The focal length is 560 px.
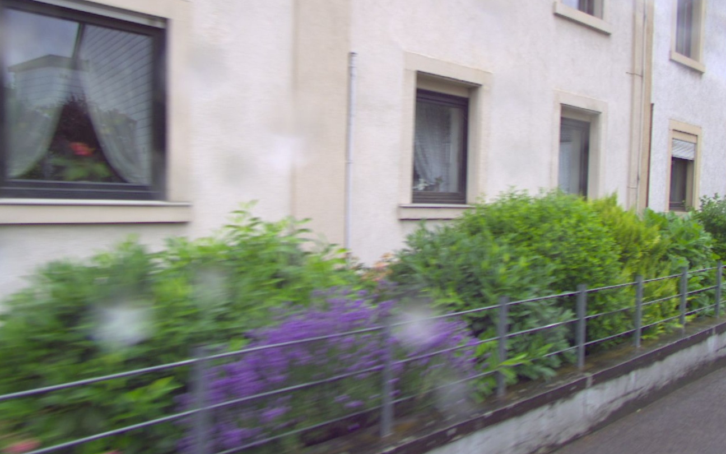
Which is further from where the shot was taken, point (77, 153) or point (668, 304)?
point (668, 304)

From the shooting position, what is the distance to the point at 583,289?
421 cm

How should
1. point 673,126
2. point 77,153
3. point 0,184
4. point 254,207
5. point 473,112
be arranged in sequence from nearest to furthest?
point 0,184
point 77,153
point 254,207
point 473,112
point 673,126

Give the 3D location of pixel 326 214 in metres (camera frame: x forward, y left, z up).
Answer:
(5.19, 0.34, 0.11)

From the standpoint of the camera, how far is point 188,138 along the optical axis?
4374mm

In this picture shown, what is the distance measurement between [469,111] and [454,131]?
0.37 m

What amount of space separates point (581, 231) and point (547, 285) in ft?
1.75

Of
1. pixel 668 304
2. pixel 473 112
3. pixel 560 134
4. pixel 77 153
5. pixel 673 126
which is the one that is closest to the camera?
pixel 77 153

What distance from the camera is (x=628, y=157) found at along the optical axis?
8776mm

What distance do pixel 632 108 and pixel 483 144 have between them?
3.65 meters

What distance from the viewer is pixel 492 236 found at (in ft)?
15.1

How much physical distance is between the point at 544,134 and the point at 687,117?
170 inches

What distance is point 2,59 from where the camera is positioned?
3.87 meters

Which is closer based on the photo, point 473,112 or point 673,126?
point 473,112

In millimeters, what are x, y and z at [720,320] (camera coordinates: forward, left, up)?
(5482, -3463, -875)

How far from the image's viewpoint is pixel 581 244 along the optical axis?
4352mm

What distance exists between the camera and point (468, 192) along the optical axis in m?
6.70

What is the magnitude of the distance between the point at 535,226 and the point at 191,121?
285 centimetres

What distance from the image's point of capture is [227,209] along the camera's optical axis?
461 centimetres

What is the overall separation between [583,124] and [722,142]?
15.3 feet

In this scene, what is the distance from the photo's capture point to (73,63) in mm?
4043

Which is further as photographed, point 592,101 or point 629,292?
point 592,101

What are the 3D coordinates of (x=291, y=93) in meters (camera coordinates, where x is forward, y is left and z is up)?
(4.96, 0.64, 1.15)
